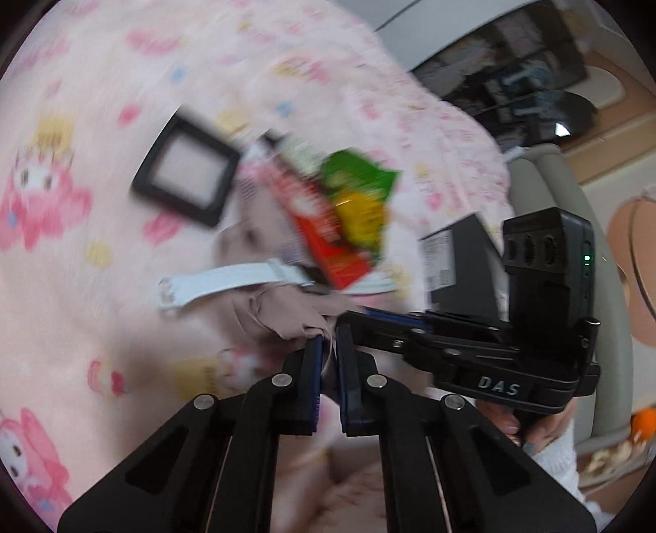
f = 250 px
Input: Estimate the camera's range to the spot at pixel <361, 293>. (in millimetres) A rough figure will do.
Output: 240 millimetres
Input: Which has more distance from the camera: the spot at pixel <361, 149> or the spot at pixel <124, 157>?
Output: the spot at pixel <361, 149>
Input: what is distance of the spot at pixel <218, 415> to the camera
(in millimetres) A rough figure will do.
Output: 64 millimetres
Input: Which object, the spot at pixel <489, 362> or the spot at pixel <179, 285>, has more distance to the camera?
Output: the spot at pixel <179, 285>
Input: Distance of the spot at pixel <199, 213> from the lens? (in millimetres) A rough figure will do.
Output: 145 millimetres
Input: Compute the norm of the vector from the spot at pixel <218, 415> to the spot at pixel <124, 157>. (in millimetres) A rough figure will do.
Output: 167 millimetres
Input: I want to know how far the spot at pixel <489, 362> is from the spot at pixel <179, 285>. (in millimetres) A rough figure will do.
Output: 172 millimetres
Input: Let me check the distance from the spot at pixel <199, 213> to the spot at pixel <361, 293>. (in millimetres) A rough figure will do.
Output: 161 millimetres
